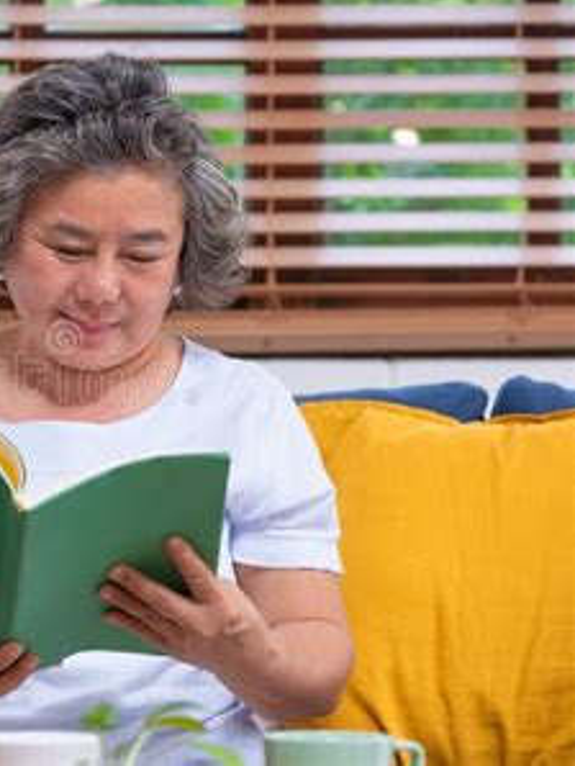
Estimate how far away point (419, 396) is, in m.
3.619
